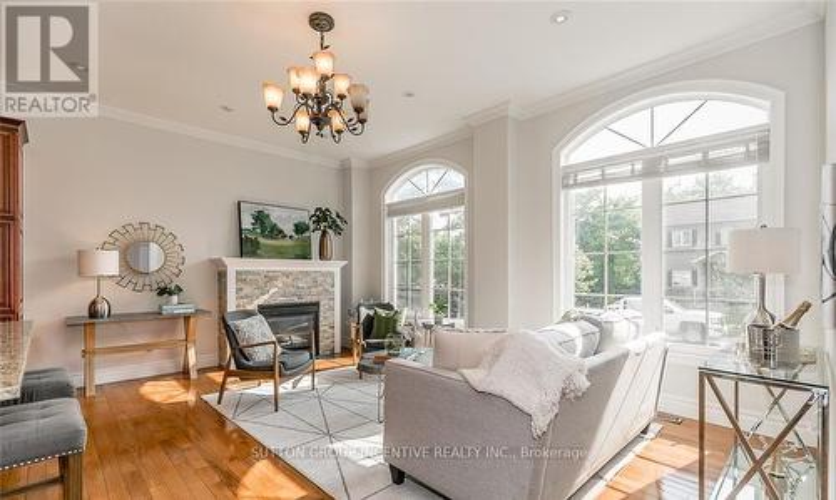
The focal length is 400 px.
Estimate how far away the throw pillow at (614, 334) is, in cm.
263.3
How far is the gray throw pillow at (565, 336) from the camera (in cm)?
232.4
